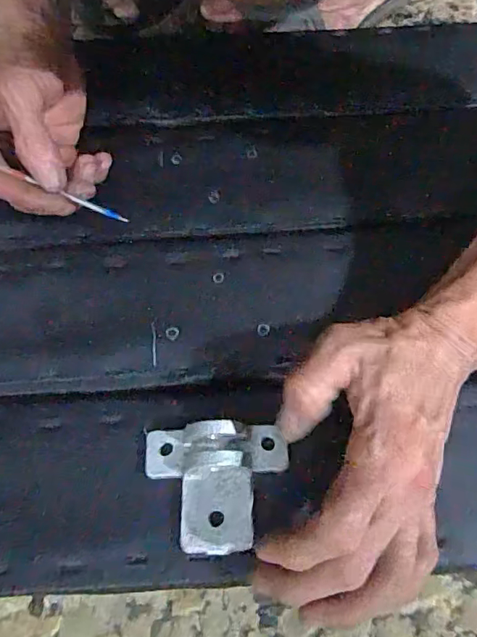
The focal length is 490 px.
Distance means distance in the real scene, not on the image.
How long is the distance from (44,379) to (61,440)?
4.0 cm

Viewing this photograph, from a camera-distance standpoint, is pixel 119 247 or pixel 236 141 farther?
pixel 236 141

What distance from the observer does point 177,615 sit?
12.18 inches

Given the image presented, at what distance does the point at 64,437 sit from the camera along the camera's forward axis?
1.010 ft

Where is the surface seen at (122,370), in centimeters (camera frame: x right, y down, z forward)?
(-7.1, 3.1, 31.8)

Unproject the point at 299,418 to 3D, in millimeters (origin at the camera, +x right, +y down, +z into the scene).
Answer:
(30, 48, 243)

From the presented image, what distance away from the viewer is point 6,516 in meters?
0.293

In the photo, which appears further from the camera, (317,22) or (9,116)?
(317,22)

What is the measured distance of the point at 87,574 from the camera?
28.2 cm

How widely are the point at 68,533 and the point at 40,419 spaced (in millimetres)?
67

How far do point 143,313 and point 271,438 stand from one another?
115 millimetres

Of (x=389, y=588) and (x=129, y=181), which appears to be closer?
(x=389, y=588)

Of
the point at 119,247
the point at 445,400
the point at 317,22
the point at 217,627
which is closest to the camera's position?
the point at 445,400

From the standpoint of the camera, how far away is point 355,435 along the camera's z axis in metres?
0.232

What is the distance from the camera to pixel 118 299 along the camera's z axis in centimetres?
33.4

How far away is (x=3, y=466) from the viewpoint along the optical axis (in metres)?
0.303

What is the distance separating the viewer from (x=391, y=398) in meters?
0.235

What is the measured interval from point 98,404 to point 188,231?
134mm

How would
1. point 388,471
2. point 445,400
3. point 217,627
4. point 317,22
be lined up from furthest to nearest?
point 317,22, point 217,627, point 445,400, point 388,471

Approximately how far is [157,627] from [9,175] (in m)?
0.293

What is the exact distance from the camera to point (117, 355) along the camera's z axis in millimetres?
321

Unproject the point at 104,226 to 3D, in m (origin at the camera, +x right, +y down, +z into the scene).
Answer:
(-0.094, -0.066, 0.351)

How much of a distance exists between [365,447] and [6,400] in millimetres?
218
